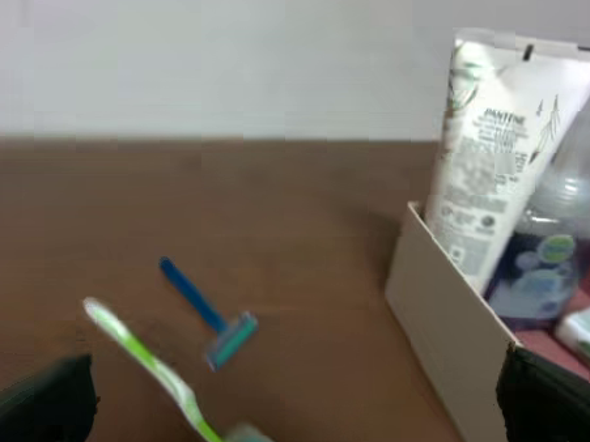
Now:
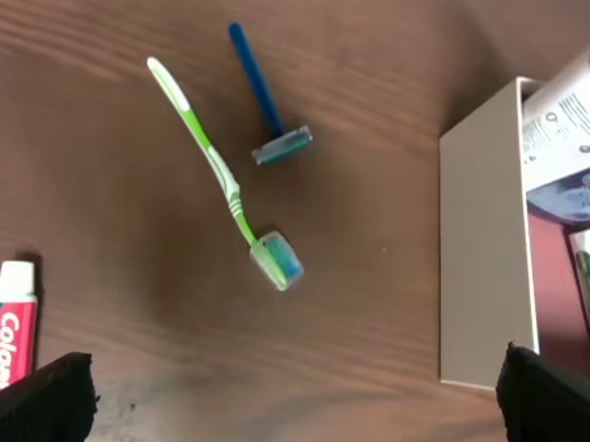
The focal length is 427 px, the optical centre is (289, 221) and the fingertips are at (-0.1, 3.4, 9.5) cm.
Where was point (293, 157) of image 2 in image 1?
[246, 348]
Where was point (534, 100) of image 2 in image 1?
[428, 209]
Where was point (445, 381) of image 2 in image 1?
out of view
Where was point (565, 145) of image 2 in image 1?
[472, 227]
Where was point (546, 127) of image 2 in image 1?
[448, 221]
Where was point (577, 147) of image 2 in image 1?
[480, 222]
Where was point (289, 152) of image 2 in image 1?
[239, 342]
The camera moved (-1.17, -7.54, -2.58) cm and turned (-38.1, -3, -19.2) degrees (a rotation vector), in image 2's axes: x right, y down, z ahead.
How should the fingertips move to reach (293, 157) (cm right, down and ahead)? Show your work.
In image 1: (246, 348)
Lens distortion: small
Corrected for the turn = (246, 348) rotated by (38.1, 3, 19.2) degrees = (277, 39)
Parallax in y = 39 - 157 = -118 px
Pixels from centre = 39 - 221 = -182 px
Depth = (focal length · move down - pixels from centre · move ahead) / parallax = (427 · (-7.54) - (-182) · (-2.58)) / (-118) = (-3219.58 - 469.56) / (-118) = -3689.14 / (-118) = 31.3 cm
Right of the camera = (x - centre x) · depth / focal length = (293 - 289) · 31.3 / 427 = 0.3 cm
Down from the camera = (y - centre y) · depth / focal length = (157 - 221) · 31.3 / 427 = -4.7 cm
Offset = (right, down, depth) - fingertips = (0.3, -4.7, 31.3) - (-0.1, 3.4, 9.5) = (0.4, -8.1, 21.8) cm
Between the fingers? no
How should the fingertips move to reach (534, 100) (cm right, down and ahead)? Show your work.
In image 1: (428, 209)
Lens distortion: small
Corrected for the turn = (428, 209) rotated by (38.1, 3, 19.2) degrees = (543, -56)
Parallax in y = -56 - 100 = -156 px
Pixels from centre = -56 - 221 = -277 px
Depth = (focal length · move down - pixels from centre · move ahead) / parallax = (427 · (-7.54) - (-277) · (-2.58)) / (-156) = (-3219.58 - 714.66) / (-156) = -3934.24 / (-156) = 25.2 cm
Right of the camera ≈ 14.6 cm
Down from the camera ≈ -7.3 cm
Offset = (right, down, depth) - fingertips = (14.6, -7.3, 25.2) - (-0.1, 3.4, 9.5) = (14.7, -10.7, 15.7) cm
Between the fingers? no
